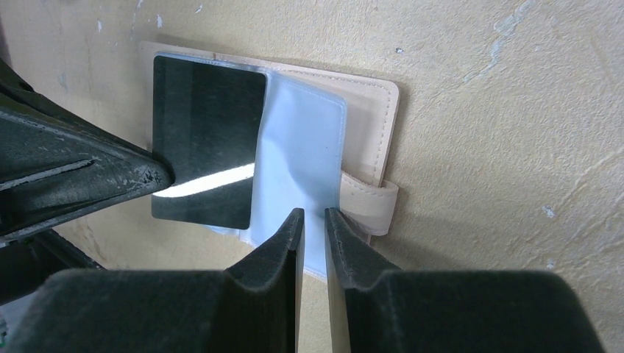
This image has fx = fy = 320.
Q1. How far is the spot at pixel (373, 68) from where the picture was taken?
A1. The spot at pixel (373, 68) appears at a camera distance of 13.1 centimetres.

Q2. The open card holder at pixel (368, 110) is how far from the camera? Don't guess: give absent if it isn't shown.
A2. The open card holder at pixel (368, 110) is at a depth of 13.5 centimetres.

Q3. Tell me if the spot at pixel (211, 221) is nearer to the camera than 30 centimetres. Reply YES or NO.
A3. YES

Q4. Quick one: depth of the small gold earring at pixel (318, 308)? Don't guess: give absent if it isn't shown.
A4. absent

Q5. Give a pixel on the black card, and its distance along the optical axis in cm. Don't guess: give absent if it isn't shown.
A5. (210, 140), 17.5 centimetres

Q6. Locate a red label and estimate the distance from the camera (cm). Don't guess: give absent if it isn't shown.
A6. absent

